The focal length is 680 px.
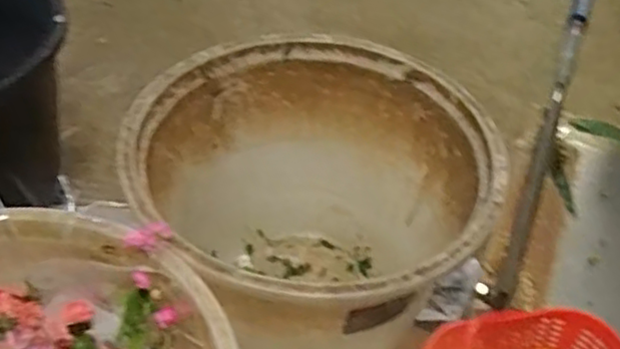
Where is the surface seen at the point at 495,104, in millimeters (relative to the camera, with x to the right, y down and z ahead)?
(634, -238, 2348)

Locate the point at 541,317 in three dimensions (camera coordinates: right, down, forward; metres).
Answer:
(0.244, 0.151, 0.720)

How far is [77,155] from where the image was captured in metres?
2.182

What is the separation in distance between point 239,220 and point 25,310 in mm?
738

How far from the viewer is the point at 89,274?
1.188 meters

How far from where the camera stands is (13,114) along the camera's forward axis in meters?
1.834

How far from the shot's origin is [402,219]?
1.776 metres

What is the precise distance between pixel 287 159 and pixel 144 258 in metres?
0.739

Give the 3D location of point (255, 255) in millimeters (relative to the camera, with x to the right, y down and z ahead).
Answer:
(-146, 218, 1847)

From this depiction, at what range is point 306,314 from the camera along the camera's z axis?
3.949ft

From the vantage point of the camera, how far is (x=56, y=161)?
198.8 centimetres

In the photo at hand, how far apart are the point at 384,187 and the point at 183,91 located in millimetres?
583

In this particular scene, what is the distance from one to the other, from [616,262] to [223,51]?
97.0 centimetres

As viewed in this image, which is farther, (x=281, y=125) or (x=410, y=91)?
(x=281, y=125)

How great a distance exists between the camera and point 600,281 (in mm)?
855

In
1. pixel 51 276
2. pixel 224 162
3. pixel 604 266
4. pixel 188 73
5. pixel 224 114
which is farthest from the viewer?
pixel 224 162

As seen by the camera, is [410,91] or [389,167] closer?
[410,91]

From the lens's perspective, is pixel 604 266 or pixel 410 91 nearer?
pixel 604 266

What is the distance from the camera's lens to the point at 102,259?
45.78 inches

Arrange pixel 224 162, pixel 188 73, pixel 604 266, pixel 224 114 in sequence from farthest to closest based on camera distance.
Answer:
pixel 224 162, pixel 224 114, pixel 188 73, pixel 604 266

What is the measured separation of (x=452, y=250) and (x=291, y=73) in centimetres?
66.4

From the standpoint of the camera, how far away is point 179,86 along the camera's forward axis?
4.821 ft

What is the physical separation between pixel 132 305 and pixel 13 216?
26.1 cm
